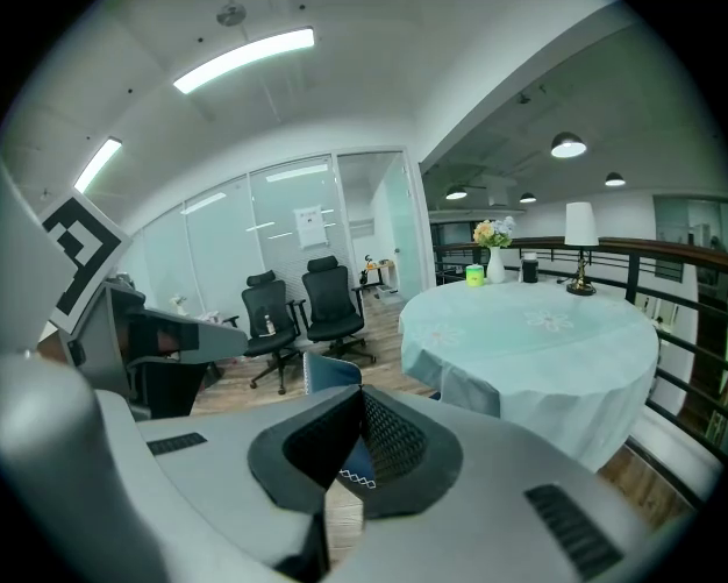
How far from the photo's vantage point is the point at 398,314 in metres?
2.715

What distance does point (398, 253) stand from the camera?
3021mm

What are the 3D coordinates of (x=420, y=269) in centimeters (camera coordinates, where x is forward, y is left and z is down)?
(230.3, -76.1, -30.0)

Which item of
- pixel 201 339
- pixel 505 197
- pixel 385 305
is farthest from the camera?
pixel 505 197

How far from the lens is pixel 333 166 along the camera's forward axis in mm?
1899

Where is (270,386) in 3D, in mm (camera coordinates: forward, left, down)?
(1432, 898, 907)

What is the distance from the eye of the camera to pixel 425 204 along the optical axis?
2111mm

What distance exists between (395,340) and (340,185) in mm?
1954

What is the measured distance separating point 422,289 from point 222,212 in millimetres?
2843

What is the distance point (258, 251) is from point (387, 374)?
6.471 ft

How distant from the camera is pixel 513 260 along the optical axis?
15.650ft

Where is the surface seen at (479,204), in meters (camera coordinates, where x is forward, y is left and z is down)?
(4.441, -3.461, -2.646)

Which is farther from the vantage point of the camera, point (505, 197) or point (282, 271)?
point (505, 197)

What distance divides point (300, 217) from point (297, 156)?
79.6cm

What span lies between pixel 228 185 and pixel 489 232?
2.784 m

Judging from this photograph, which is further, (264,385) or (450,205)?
(450,205)

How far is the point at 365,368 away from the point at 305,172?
7.587 feet

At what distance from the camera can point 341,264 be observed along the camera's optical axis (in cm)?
209.5

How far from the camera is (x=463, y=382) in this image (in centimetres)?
31.2

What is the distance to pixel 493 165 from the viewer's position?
3.897 m

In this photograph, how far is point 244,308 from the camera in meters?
1.981

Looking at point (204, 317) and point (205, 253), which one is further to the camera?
point (205, 253)

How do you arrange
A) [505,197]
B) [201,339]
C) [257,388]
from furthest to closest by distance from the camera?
1. [505,197]
2. [257,388]
3. [201,339]
